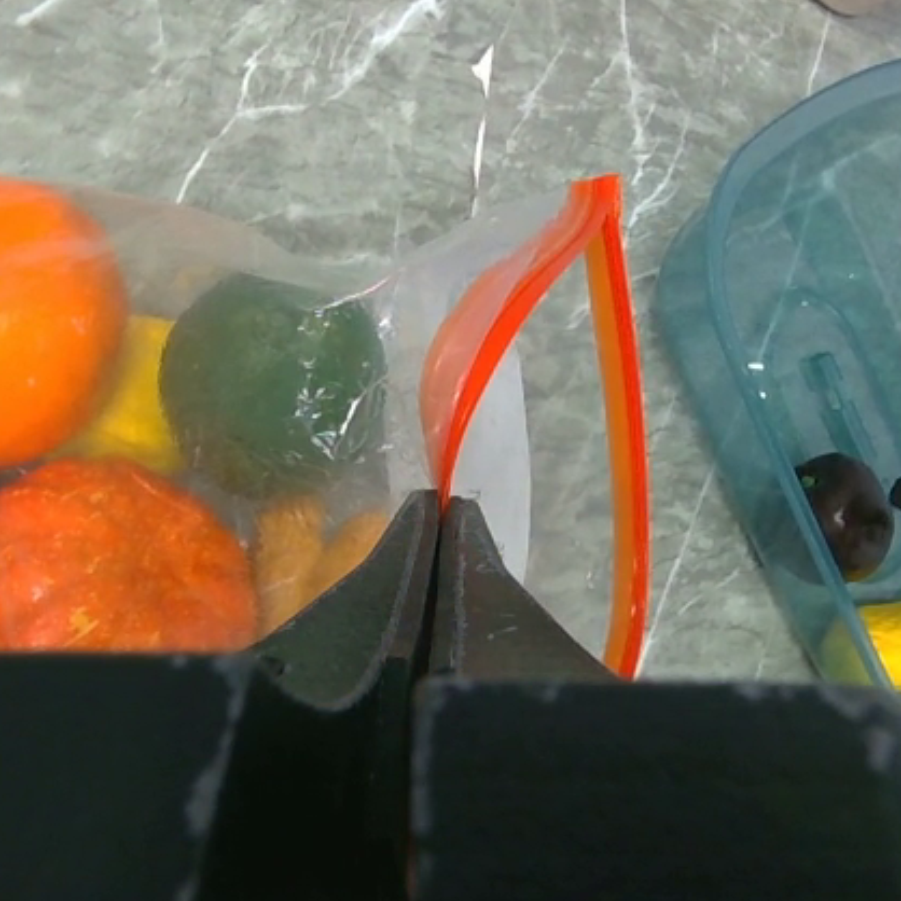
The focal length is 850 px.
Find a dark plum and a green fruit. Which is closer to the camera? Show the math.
Dark plum: pixel (846, 496), depth ≈ 41.6 cm
Green fruit: pixel (272, 376), depth ≈ 26.3 cm
Comparison: 26.3 < 41.6
Answer: green fruit
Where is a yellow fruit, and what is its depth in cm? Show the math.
Location: (128, 430)
Edges: (122, 456), (148, 318)
Apparent size = √((148 - 122)² + (456 - 318)²) = 140 px
True size ≈ 4.3 cm
Distance = focal length · true size / apparent size = 850 · 4.3 / 140 = 26.1 cm
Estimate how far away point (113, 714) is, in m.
0.032
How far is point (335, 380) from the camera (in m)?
0.269
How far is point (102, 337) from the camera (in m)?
0.244
